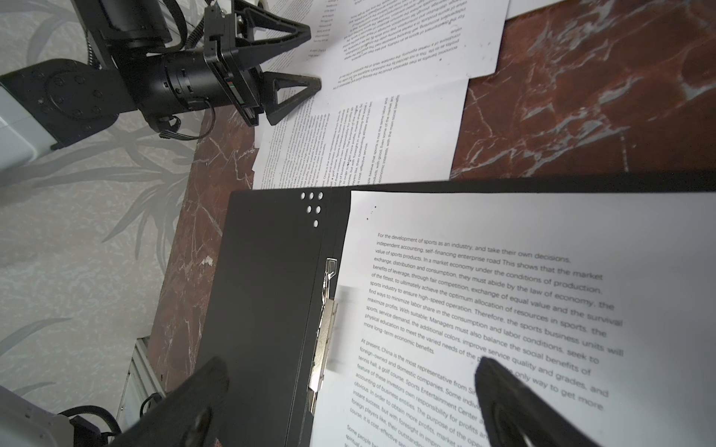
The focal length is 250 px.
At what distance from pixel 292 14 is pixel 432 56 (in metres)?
0.310

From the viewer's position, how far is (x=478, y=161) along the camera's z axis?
18.0cm

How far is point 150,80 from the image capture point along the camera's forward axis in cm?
26.8

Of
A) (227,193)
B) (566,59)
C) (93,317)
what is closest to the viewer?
(566,59)

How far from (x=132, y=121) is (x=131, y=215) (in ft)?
0.671

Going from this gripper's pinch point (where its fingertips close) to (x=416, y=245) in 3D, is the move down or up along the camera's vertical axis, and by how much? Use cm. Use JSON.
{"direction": "up", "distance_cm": 3.6}

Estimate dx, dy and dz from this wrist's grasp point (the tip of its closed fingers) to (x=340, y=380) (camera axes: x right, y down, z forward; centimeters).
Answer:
(-0.6, 7.3, 12.1)

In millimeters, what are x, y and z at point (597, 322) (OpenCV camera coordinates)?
(124, 45, 125)

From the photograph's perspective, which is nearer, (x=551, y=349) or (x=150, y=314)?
(x=551, y=349)

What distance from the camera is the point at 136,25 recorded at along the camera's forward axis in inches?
9.77

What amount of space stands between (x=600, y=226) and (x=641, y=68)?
83 mm

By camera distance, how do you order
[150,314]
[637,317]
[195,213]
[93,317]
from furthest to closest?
[150,314] → [93,317] → [195,213] → [637,317]

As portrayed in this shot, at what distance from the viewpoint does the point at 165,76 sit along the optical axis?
267 millimetres

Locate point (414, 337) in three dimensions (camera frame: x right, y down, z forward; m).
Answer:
(0.047, 0.075, 0.182)

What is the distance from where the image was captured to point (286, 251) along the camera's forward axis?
0.980 ft

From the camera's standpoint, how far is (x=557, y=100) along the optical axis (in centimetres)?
15.6

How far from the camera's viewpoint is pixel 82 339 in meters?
0.554

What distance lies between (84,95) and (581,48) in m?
0.390

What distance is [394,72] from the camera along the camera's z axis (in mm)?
244

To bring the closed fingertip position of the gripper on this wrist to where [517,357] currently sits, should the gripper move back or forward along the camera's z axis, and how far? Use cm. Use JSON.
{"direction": "forward", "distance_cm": 4.9}

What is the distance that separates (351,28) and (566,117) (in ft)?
0.828

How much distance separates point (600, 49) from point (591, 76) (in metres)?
0.016

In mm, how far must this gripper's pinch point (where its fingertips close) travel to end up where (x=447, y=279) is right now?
108

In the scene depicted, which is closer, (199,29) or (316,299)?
(316,299)

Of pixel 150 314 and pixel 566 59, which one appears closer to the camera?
pixel 566 59

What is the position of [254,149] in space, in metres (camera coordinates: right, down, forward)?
(-0.154, -0.116, 0.410)

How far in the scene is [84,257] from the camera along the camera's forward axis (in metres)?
0.546
